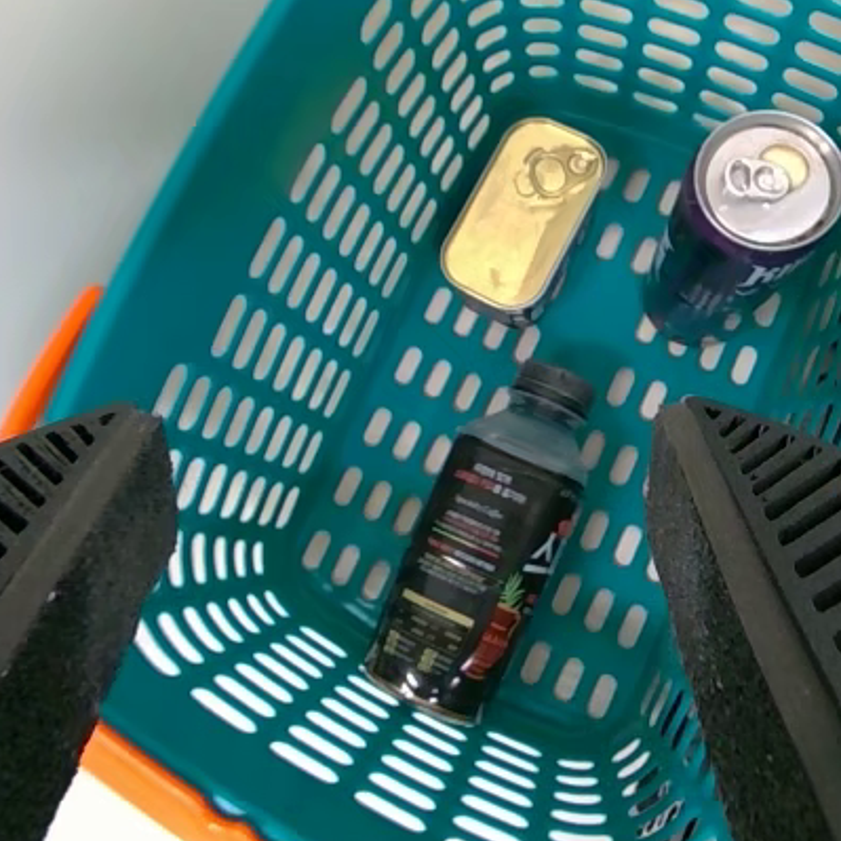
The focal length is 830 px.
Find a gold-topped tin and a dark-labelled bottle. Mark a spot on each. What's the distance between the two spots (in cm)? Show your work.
Gold-topped tin: pixel (525, 220), depth: about 41.2 cm
Dark-labelled bottle: pixel (477, 561), depth: about 35.9 cm
Gap in the image plane: about 15.9 cm
Depth gap = 41.2 - 35.9 = 5.3 cm
Straight-line distance = sqrt(gap in the image plane^2 + depth gap^2) = sqrt(15.9^2 + 5.3^2) = 16.8 cm
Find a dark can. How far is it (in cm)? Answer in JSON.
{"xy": [747, 228], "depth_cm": 29.7}
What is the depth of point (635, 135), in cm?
46.9
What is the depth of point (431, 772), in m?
0.32
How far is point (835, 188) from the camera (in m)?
0.29
